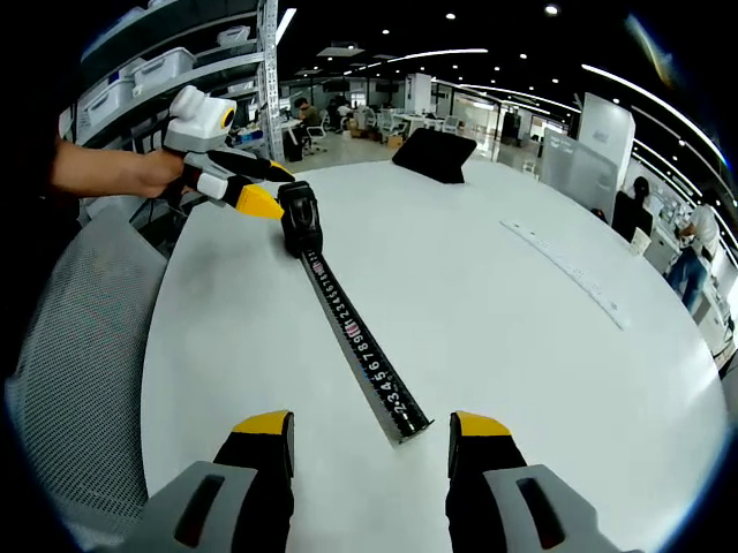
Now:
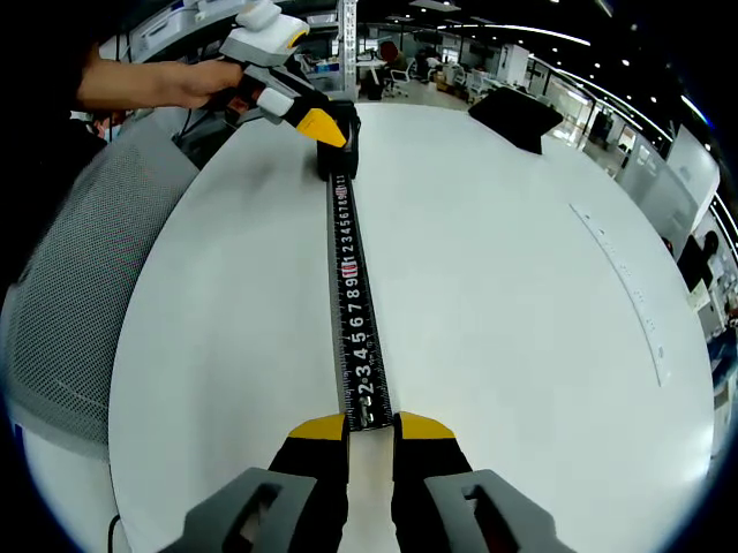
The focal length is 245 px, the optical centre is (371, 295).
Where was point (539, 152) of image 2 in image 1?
[462, 181]
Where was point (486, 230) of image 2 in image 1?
[439, 267]
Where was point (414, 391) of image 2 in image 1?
[431, 398]
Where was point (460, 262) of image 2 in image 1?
[428, 298]
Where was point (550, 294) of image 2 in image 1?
[503, 299]
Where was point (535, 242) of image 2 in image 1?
[479, 264]
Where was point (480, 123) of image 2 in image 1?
[405, 169]
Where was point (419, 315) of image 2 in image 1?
[413, 345]
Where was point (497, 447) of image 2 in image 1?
[506, 416]
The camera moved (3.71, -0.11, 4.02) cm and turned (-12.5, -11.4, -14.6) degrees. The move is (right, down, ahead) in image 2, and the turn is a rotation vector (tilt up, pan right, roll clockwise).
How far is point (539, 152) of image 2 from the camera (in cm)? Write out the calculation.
Match in image 1: (462, 181)
Lens distortion: too large to triangulate
Estimated depth ~ 36.6 cm
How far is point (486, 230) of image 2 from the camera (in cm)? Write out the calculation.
Match in image 1: (439, 267)
Lens distortion: too large to triangulate
Estimated depth ~ 20.1 cm
